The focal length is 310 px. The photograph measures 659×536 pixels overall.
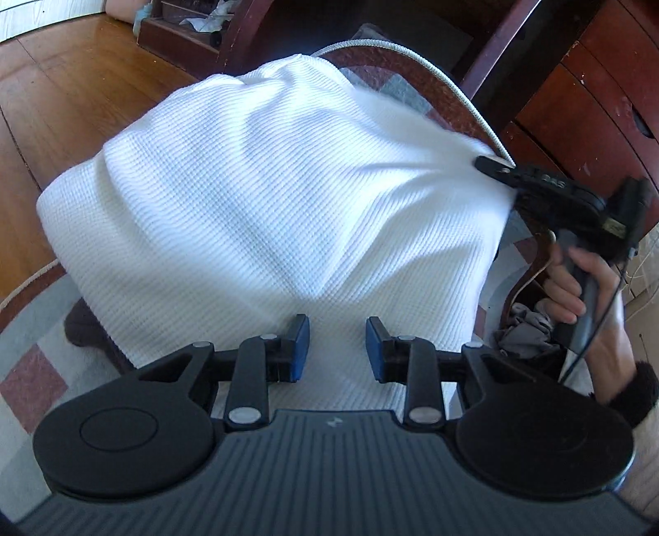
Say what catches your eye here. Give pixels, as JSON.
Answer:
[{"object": "patterned rug", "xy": [29, 371]}, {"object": "white cloth", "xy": [264, 215]}]

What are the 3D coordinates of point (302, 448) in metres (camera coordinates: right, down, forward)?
(-0.007, 0.036, 0.054)

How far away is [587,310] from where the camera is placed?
20.1 cm

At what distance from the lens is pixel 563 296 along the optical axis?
0.712ft

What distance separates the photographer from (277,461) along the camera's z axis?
0.050 meters

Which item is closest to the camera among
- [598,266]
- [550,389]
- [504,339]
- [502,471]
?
[502,471]

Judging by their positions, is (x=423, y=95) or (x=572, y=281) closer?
(x=572, y=281)

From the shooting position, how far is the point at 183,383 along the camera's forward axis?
0.072 m

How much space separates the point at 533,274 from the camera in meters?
0.522

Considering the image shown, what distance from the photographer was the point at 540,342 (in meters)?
0.444

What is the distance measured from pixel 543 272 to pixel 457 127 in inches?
14.33

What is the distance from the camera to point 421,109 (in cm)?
36.9

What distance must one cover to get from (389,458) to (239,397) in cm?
3.9

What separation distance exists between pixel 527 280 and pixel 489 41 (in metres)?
0.450

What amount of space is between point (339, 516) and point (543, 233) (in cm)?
55.3

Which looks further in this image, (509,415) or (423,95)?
(423,95)

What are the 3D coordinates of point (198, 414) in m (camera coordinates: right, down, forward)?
(-0.031, 0.034, 0.060)

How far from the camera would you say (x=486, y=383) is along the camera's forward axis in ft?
0.236
